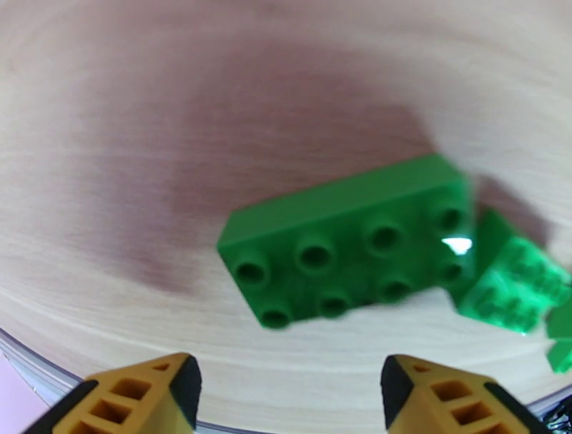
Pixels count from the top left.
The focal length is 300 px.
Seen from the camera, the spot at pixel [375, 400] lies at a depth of 141 mm.
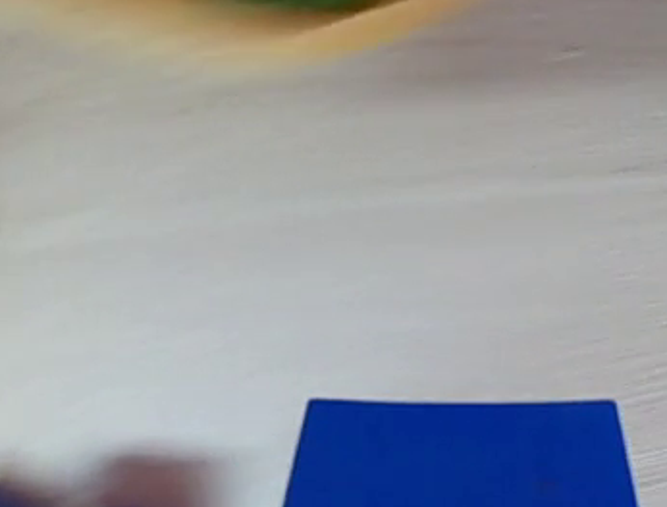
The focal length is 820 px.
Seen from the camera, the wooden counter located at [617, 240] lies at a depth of 200 mm.
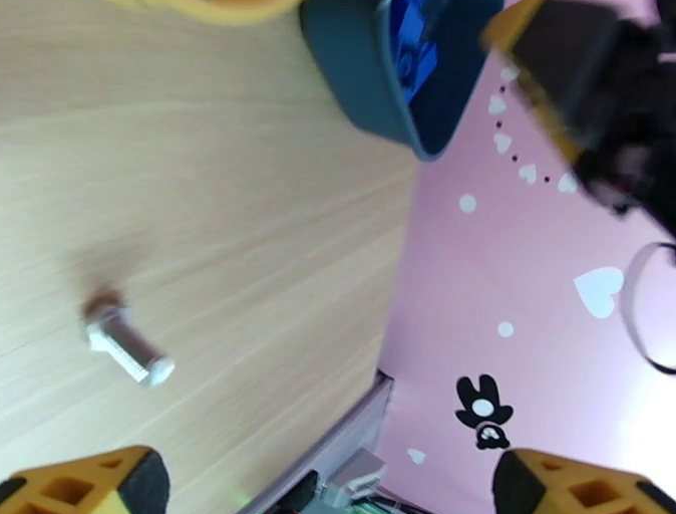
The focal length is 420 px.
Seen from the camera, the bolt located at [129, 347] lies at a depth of 159 mm.
